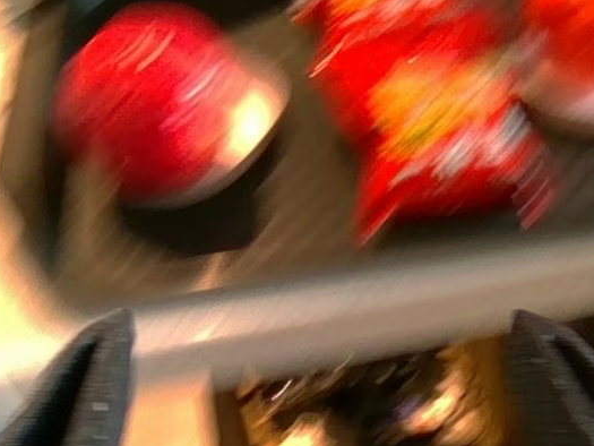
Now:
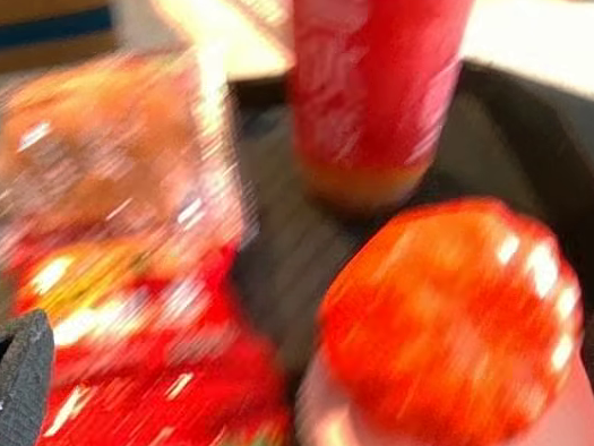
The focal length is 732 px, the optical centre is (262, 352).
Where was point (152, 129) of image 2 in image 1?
out of view
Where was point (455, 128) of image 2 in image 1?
out of view
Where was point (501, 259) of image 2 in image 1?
out of view
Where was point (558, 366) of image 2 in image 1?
out of view
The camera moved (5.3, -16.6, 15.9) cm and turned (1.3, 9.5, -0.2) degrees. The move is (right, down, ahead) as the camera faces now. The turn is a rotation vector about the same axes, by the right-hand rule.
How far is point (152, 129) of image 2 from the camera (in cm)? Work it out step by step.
In image 1: out of view, so can't triangulate
Depth by eye ≈ 27.4 cm
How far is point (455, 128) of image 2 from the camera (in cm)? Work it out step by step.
In image 1: out of view, so can't triangulate
Depth by eye ≈ 36.3 cm
